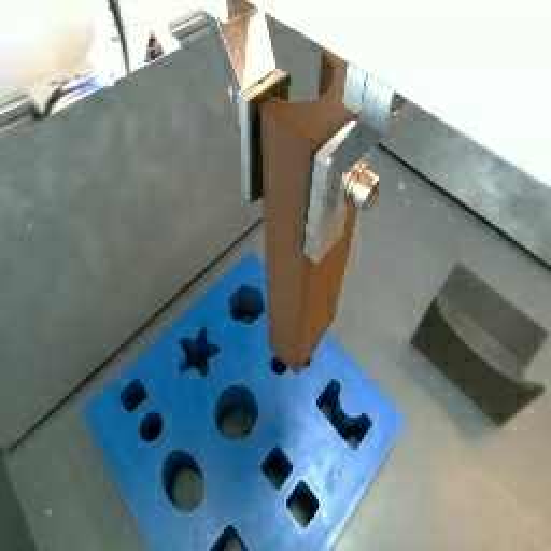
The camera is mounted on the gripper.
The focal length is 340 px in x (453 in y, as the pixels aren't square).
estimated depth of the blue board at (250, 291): 41.1 centimeters.
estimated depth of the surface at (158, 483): 30.0 centimeters.
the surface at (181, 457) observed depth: 32.6 centimeters.
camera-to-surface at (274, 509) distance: 29.4 centimeters.
